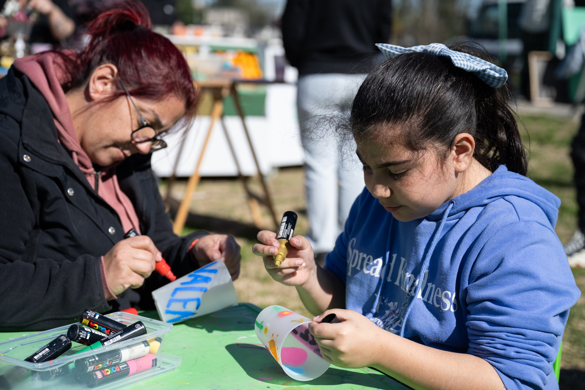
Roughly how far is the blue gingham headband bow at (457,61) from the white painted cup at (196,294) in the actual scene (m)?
0.489m
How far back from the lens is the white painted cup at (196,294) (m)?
1.104m
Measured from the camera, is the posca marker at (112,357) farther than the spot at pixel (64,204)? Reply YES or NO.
NO
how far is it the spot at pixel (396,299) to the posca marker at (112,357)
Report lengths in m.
0.382m
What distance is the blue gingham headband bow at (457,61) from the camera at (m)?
0.948m
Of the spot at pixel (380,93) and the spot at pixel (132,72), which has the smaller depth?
the spot at pixel (380,93)
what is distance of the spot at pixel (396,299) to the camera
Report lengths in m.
1.041m
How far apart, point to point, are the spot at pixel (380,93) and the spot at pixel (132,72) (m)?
0.421m
